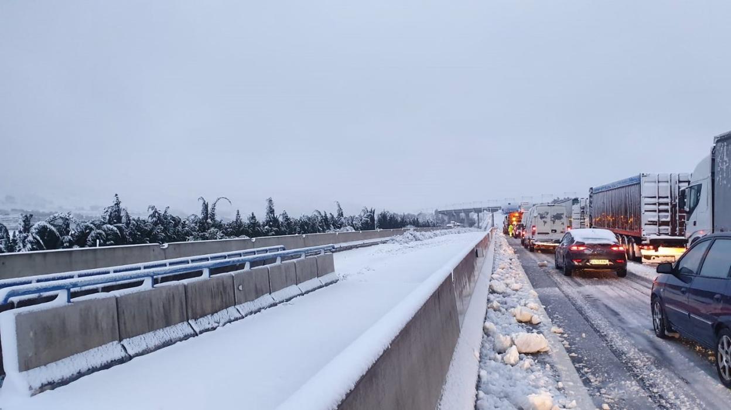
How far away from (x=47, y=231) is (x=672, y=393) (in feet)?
58.4

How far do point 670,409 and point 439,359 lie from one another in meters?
2.34

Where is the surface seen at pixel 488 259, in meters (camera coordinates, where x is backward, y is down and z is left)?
(-19.66, 2.13, -4.85)

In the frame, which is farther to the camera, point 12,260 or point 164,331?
point 12,260

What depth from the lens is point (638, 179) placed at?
22516mm

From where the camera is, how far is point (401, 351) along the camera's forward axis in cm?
337

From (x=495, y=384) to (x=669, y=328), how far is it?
365 cm

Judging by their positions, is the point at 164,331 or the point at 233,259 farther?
the point at 233,259

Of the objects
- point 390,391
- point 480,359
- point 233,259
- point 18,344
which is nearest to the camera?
point 390,391

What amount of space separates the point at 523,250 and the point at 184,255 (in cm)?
2164

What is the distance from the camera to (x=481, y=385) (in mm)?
5359

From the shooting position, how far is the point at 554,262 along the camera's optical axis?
20.3 m

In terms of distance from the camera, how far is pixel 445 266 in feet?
24.3

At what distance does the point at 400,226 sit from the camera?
6347 centimetres

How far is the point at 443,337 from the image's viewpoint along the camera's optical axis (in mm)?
5152

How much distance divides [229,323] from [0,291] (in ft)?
12.1

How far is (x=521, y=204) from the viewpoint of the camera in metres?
67.7

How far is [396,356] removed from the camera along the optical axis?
323 cm

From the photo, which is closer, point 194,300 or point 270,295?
point 194,300

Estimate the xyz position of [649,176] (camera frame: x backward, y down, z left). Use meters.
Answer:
(-22.22, -1.29, -12.62)

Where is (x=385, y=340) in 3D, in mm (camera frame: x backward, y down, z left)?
(-3004, 815, -118)

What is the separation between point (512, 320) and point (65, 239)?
15.1 meters

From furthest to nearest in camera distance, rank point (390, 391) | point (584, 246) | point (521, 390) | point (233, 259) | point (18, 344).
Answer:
point (584, 246), point (233, 259), point (521, 390), point (18, 344), point (390, 391)
